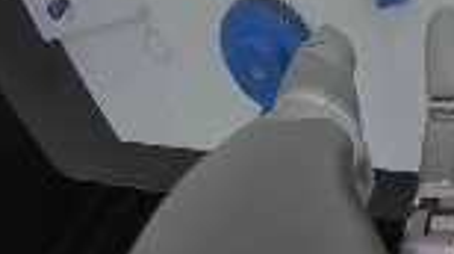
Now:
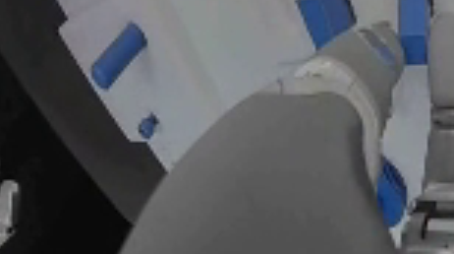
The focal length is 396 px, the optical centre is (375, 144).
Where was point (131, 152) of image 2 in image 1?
[47, 57]
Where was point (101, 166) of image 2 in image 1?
[25, 96]
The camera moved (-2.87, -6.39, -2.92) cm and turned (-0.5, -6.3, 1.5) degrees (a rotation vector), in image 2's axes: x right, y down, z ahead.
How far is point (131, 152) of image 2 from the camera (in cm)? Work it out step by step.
In image 1: (47, 57)
Lens distortion: too large to triangulate
Depth ≈ 38.0 cm
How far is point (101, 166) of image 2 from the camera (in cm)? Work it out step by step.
In image 1: (25, 96)
Lens distortion: too large to triangulate
Depth ≈ 45.7 cm
